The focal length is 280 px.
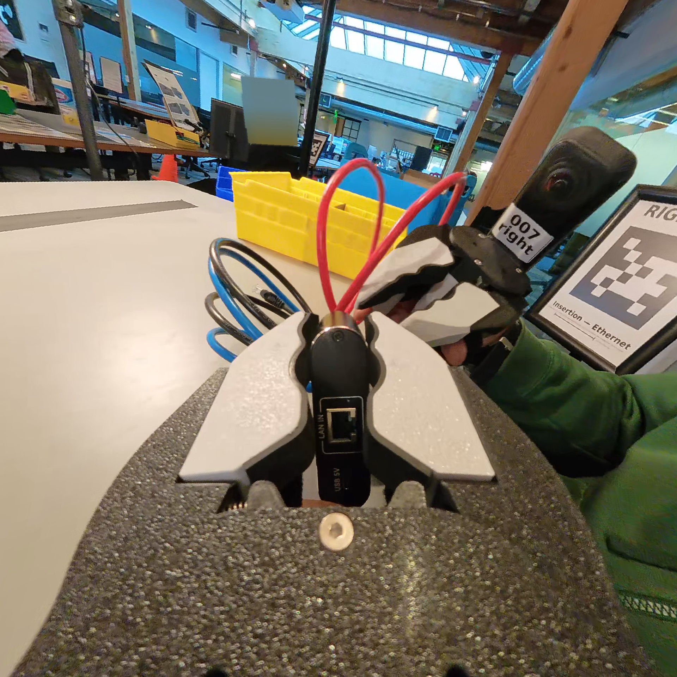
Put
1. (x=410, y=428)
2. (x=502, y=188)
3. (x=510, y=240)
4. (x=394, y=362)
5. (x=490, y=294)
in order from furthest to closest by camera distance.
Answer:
(x=502, y=188), (x=510, y=240), (x=490, y=294), (x=394, y=362), (x=410, y=428)

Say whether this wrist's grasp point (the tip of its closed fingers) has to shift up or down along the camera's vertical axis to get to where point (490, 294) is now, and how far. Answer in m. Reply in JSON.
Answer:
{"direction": "up", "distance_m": 0.020}

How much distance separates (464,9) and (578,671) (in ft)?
21.712

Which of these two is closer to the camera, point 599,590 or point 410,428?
point 599,590

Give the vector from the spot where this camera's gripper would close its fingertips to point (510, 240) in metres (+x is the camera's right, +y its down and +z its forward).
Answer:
(0.136, -0.067, 0.081)

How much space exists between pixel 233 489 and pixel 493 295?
0.639 feet

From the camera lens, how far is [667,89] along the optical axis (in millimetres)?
3164

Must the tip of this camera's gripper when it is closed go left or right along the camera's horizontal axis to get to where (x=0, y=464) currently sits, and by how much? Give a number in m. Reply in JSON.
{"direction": "left", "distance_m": 0.180}

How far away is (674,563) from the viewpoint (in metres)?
0.192

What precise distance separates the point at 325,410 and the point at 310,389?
0.255 ft

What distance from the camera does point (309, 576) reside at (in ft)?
0.146

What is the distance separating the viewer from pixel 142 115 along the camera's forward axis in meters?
3.712

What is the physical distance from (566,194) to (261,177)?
1.644 ft

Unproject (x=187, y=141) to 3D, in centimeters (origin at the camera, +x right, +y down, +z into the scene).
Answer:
(-112.9, -147.8, 212.8)

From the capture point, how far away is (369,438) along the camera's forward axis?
0.240 feet

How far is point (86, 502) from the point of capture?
0.483 ft

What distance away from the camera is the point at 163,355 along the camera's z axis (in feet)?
0.796

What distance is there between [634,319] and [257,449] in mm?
688

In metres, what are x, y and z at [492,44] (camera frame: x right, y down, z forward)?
(2.318, -4.437, 4.288)

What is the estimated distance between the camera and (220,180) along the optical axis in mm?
744

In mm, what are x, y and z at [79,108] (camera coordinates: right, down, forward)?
(-514, -456, 563)

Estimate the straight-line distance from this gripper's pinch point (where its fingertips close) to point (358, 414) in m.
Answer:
0.053

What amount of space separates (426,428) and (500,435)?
0.018 metres

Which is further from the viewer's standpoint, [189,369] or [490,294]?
[189,369]

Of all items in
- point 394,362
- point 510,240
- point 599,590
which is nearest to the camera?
point 599,590

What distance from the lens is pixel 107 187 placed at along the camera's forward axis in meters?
0.564

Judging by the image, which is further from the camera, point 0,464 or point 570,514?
point 0,464
